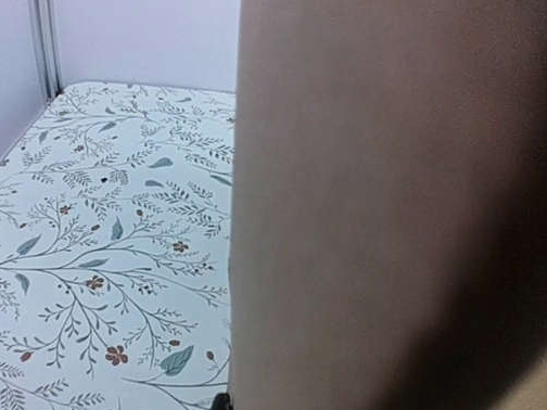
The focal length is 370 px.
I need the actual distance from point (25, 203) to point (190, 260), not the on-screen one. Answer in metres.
Roughly 0.208 m
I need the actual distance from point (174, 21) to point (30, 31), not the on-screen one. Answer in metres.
Roughly 0.242 m
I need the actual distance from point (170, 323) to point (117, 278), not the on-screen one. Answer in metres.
Roughly 0.069 m
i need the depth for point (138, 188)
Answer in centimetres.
Roughly 40.3 cm
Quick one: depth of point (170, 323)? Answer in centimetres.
Roughly 29.2 cm
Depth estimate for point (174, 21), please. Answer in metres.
Roughly 0.514 m
